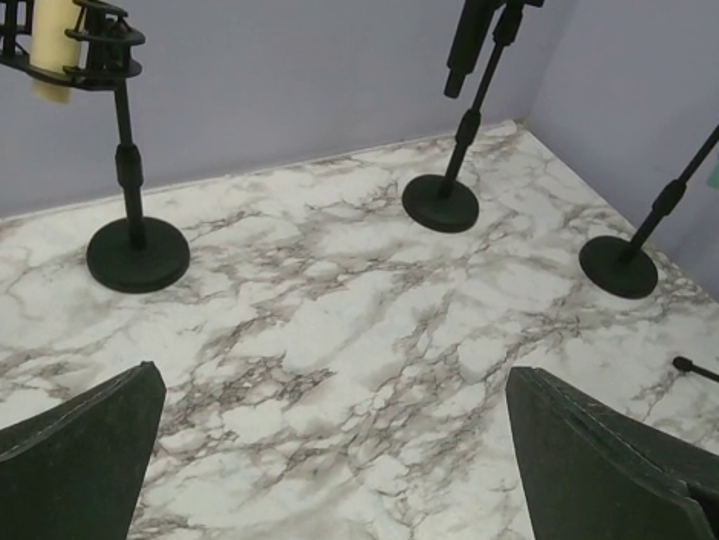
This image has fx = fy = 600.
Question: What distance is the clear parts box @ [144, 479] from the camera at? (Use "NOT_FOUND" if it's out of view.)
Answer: NOT_FOUND

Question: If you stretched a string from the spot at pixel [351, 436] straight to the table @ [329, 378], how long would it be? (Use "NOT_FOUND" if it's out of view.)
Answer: 68 mm.

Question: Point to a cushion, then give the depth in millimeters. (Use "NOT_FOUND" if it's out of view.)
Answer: NOT_FOUND

